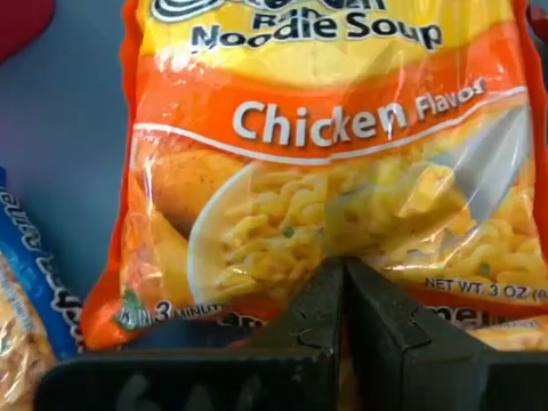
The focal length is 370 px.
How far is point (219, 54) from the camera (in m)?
0.097
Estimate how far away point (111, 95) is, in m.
0.147
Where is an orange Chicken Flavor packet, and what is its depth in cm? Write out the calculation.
Pixel: (337, 129)
Endpoints: (125, 173), (544, 138)
Apparent span = √((544 − 125)² + (173 − 138)²) = 420 px
True span ≈ 11.9 cm
Depth = focal length × true span ÷ apparent span = 370 × 11.9 ÷ 420 = 10.5 cm
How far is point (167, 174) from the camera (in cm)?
9.6
